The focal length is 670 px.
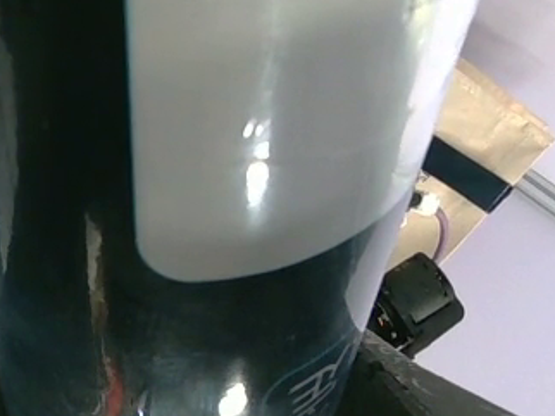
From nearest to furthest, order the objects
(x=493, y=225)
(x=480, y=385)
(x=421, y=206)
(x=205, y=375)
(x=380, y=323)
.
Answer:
(x=205, y=375)
(x=380, y=323)
(x=421, y=206)
(x=480, y=385)
(x=493, y=225)

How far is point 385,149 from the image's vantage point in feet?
0.253

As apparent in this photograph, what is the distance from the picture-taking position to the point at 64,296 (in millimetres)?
77

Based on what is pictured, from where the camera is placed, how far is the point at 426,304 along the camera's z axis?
0.600 m

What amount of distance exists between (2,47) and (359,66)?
0.034m

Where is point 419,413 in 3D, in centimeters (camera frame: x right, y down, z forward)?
(1.8, 2.7, 8.9)

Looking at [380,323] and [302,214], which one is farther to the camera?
[380,323]

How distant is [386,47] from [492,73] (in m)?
0.893

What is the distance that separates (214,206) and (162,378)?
0.028m

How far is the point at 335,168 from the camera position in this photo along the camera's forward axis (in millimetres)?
73

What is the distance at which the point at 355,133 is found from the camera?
0.072 metres

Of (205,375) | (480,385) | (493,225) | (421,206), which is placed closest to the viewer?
(205,375)

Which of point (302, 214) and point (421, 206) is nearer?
point (302, 214)

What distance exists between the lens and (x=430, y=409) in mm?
90

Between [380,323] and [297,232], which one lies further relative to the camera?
[380,323]

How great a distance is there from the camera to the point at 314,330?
9.1 cm

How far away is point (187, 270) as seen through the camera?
0.074m

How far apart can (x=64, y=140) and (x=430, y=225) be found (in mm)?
721

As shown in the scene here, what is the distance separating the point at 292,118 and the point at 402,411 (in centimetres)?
4.7

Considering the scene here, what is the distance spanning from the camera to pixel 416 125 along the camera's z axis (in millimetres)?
80

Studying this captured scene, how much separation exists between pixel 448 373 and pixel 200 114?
95.2 cm

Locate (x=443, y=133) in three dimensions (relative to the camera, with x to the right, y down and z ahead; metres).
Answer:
(0.174, -0.078, 0.749)

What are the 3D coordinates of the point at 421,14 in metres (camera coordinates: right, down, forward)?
(0.014, -0.018, 0.068)
